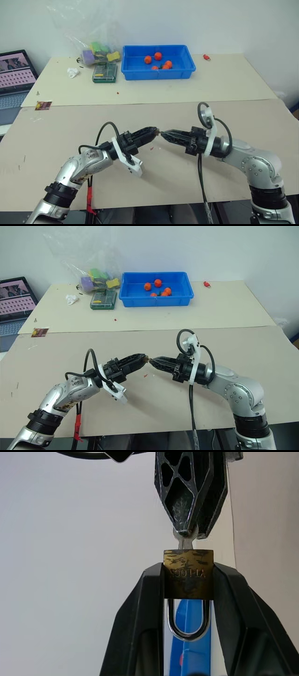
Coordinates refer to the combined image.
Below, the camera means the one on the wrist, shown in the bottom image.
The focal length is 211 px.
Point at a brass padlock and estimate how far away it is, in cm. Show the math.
Position in the image: (189, 573)
Edges: (188, 549), (188, 598)
Size in the image = 598 - 549 = 49 px
Actual size ≈ 2.1 cm
Depth = focal length * actual size / size in the image = 211 * 2.1 / 49 = 9.0 cm
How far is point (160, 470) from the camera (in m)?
0.098
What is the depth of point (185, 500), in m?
0.090
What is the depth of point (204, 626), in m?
0.103
